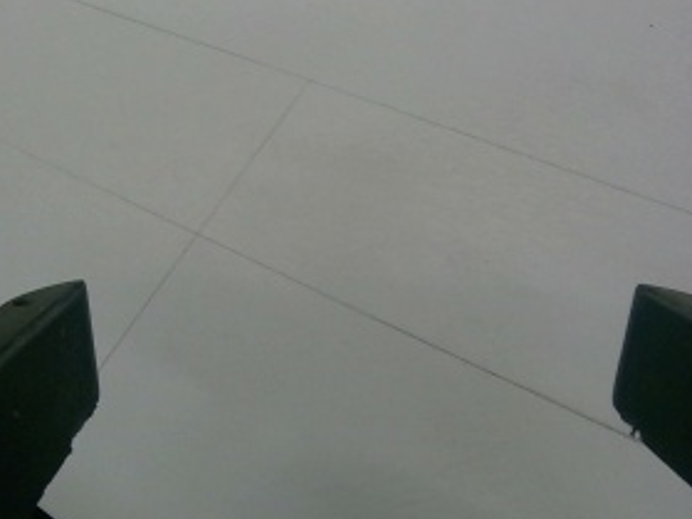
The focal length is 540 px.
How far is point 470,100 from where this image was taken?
0.24 m

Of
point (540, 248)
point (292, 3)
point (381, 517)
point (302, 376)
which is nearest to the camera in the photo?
point (381, 517)

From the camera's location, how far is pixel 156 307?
198 millimetres

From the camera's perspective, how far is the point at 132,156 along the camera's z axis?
0.23 metres

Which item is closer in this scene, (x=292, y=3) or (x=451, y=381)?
(x=451, y=381)

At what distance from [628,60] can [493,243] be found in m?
0.12

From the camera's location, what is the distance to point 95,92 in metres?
0.25

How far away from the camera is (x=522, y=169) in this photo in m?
0.23

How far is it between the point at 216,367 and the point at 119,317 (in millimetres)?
43

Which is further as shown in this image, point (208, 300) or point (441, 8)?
point (441, 8)

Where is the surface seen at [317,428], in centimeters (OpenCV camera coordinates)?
(-1.0, 5.7, 17.8)

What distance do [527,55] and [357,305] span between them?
0.15 metres

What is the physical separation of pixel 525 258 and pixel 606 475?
7.8 cm

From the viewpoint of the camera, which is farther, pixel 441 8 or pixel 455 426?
pixel 441 8

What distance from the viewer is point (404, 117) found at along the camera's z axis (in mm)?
240

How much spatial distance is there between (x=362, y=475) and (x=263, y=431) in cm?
3.6

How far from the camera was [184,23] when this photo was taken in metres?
0.27

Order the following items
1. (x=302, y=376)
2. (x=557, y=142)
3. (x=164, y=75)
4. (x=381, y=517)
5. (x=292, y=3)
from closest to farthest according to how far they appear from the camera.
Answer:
(x=381, y=517) → (x=302, y=376) → (x=557, y=142) → (x=164, y=75) → (x=292, y=3)

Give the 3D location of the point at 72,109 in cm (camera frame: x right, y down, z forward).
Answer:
(-12.9, -7.1, 24.5)

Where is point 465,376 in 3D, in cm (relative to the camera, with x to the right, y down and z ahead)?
(4.0, 4.0, 18.6)

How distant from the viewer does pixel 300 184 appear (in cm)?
22.4

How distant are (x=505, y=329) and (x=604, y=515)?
63 mm

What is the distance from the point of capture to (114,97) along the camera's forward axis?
0.25 metres
